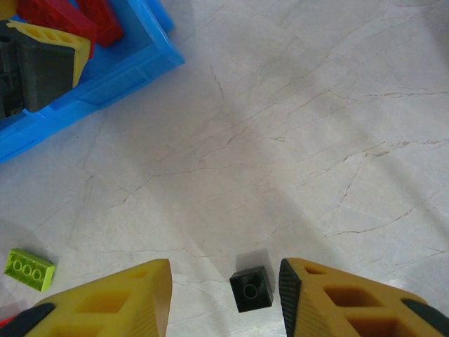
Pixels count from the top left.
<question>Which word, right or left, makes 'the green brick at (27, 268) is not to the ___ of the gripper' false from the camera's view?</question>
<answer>left</answer>
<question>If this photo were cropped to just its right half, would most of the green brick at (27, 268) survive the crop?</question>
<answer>no</answer>
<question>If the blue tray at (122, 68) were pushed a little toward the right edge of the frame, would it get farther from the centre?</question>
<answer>no</answer>
